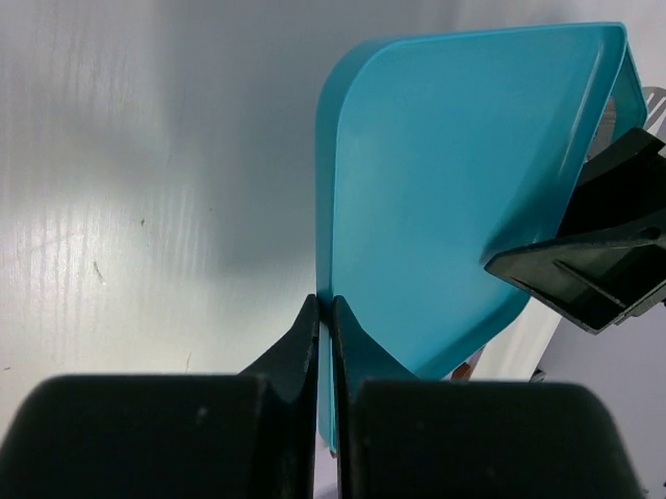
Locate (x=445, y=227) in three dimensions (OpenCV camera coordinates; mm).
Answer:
(52, -11, 190)

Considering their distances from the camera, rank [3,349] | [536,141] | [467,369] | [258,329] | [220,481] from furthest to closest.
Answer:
[467,369], [258,329], [536,141], [3,349], [220,481]

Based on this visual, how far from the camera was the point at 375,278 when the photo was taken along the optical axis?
17.1 centimetres

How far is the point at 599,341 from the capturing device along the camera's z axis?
0.84 metres

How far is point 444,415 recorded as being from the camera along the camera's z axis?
0.03 meters

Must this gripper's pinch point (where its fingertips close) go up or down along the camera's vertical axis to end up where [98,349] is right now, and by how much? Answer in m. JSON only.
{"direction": "down", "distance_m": 0.030}

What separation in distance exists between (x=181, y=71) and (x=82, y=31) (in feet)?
0.12

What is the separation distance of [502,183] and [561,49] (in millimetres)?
63

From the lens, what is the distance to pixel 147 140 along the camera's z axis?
0.568 ft

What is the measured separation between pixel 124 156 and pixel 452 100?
0.13 meters

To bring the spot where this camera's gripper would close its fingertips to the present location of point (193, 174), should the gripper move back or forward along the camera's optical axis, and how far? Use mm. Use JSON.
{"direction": "forward", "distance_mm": 43}

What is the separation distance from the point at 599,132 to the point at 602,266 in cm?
27.5

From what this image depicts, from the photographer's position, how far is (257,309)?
0.26m

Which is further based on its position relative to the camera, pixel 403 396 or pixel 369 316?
pixel 369 316

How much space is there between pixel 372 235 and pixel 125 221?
0.363ft

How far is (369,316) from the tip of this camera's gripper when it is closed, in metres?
0.04

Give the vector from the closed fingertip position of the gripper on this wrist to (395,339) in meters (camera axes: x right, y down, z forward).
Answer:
(0.035, 0.026, 0.058)

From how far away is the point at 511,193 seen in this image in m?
0.22

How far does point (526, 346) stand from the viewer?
28.79 inches

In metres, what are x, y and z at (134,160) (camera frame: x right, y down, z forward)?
(-0.085, -0.039, 0.173)

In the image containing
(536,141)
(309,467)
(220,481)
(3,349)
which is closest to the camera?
(220,481)

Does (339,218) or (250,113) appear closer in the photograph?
(339,218)

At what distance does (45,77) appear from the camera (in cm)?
14.2

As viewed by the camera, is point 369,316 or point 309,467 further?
point 369,316

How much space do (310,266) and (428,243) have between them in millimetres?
104

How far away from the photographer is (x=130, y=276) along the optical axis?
19.3cm

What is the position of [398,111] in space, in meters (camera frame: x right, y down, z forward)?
(0.021, -0.046, 0.135)
